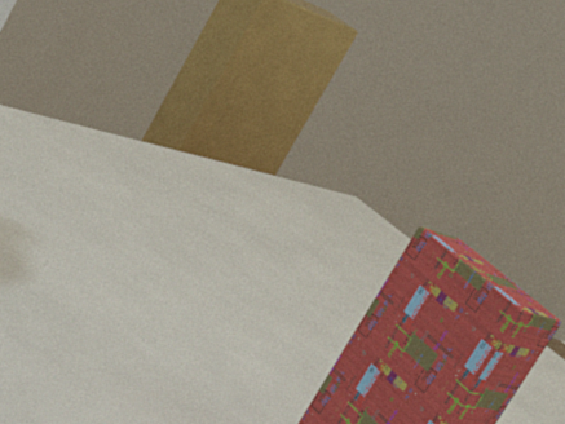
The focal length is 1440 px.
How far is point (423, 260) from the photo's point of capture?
760 millimetres

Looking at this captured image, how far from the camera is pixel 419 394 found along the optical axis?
0.74 meters

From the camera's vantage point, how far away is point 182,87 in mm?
2769

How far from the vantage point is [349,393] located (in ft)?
2.55

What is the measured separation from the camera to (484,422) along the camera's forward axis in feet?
2.45

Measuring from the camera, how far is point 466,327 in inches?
28.86

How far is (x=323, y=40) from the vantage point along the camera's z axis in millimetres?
2863
